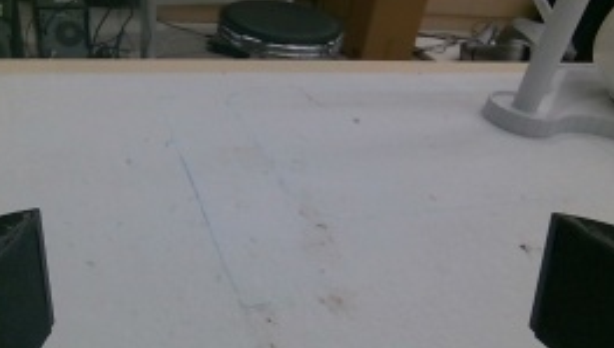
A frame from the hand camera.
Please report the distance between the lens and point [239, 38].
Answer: 46 inches
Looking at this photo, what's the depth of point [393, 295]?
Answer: 9 inches
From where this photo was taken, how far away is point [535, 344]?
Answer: 9 inches
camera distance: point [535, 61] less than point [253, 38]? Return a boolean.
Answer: True
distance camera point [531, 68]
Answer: 17 inches
